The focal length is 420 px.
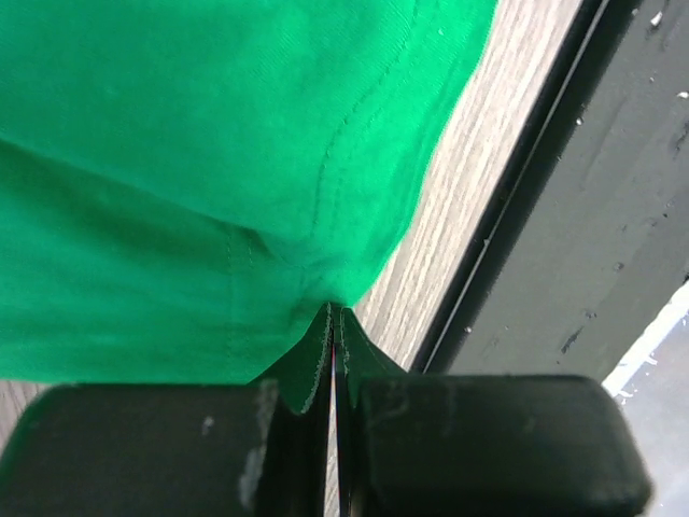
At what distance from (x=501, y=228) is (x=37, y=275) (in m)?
0.15

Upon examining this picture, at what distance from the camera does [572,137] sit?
0.14m

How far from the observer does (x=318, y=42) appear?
9.7 centimetres

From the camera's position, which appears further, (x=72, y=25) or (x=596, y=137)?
(x=596, y=137)

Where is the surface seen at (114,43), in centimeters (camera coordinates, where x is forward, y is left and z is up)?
(8.6, 4.8, 4.5)

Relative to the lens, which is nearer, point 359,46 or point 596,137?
point 359,46

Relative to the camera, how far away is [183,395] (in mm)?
33

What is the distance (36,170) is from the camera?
99 millimetres

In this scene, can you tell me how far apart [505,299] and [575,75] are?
0.09m

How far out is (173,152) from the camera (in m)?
0.10

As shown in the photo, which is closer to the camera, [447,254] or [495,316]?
[447,254]

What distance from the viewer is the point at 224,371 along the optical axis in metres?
0.15

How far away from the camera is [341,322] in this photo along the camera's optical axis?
123 millimetres

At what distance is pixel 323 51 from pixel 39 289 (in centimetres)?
9.6

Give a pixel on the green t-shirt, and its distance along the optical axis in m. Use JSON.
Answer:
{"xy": [194, 128], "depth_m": 0.100}

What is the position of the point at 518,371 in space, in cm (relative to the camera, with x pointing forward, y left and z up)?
(20.8, -8.5, -5.4)

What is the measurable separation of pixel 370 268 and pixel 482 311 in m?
0.06

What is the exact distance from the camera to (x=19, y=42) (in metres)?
0.08

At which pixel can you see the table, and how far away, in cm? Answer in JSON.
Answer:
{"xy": [463, 215], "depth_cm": 14.8}
